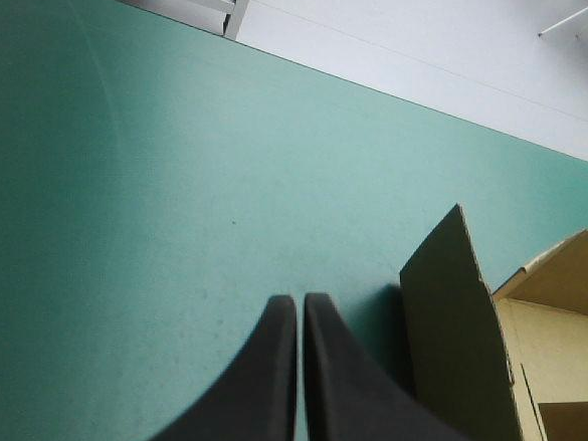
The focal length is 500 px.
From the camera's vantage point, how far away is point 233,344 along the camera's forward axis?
12.68 inches

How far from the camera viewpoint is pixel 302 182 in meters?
0.436

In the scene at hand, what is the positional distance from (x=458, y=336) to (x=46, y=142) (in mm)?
306

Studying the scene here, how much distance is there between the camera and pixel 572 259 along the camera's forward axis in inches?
15.62

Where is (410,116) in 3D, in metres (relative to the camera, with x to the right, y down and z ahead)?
(0.135, -0.121, 0.570)

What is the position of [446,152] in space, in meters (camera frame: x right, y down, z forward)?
(0.171, -0.077, 0.555)

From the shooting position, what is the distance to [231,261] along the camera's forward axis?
35.8 centimetres

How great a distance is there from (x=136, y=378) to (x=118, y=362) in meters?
0.014

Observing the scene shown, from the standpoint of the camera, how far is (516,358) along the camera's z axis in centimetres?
41.0

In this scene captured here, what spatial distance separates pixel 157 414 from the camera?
0.280m

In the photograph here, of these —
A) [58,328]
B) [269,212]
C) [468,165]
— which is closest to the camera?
[58,328]

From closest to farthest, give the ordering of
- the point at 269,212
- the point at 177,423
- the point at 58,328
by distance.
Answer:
the point at 177,423
the point at 58,328
the point at 269,212

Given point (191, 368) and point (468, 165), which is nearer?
point (191, 368)

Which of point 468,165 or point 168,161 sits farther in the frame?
point 468,165

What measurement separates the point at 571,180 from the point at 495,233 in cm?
20.3

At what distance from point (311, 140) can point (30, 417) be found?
31.8 cm

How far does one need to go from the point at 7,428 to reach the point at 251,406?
231 mm

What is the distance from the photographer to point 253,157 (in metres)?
0.429

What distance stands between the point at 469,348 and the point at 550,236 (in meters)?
0.306

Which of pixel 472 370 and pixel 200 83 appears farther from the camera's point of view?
pixel 200 83

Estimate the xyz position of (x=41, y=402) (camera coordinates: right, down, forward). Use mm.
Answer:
(-128, 93, 260)

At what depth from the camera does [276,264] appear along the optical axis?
373mm

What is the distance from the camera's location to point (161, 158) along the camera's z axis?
387 mm
